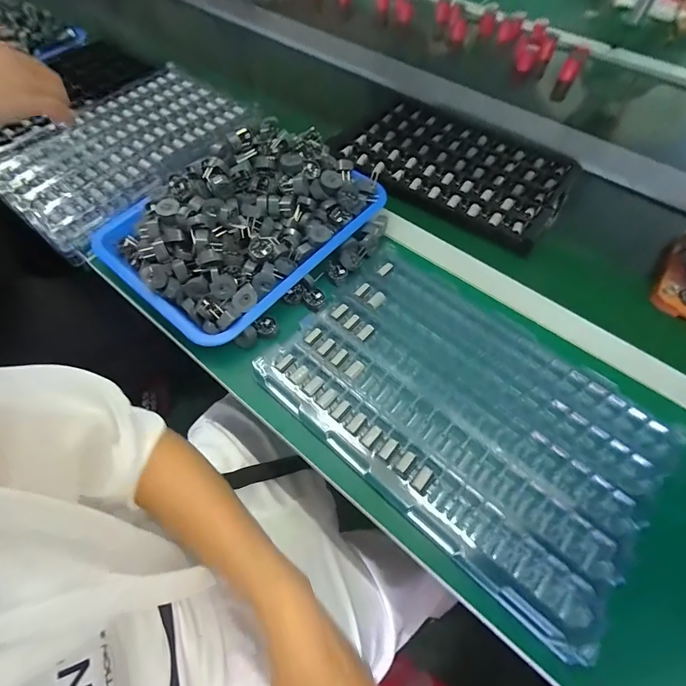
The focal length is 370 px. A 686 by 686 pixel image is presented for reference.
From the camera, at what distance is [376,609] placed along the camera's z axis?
479 mm

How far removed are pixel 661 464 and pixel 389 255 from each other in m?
0.35

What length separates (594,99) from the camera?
955mm

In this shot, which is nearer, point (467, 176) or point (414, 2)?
point (467, 176)

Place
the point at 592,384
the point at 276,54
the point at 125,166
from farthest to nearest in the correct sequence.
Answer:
1. the point at 276,54
2. the point at 125,166
3. the point at 592,384

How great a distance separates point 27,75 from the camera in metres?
0.40

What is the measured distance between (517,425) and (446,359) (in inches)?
3.73

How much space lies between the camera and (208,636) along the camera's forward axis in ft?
1.04

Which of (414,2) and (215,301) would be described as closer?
(215,301)

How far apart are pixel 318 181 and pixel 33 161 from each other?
43.4cm

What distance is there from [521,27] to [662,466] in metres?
0.98

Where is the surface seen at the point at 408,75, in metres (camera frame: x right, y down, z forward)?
(0.146, -0.603, 0.845)

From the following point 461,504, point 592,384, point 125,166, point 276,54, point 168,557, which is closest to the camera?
point 168,557

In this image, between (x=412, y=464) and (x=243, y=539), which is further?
(x=412, y=464)

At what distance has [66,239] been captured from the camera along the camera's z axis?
477 millimetres

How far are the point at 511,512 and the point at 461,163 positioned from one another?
1.635ft

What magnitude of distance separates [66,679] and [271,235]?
0.44 metres

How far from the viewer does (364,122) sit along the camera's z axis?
0.63m

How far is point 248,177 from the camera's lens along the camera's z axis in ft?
1.58

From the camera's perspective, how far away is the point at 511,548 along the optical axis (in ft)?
1.06

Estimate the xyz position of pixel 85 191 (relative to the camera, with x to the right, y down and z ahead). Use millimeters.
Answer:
(-354, -209, 501)

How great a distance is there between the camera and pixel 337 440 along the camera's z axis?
0.37 meters

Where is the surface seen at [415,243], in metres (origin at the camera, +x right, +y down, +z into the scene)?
(0.099, -0.137, 0.515)
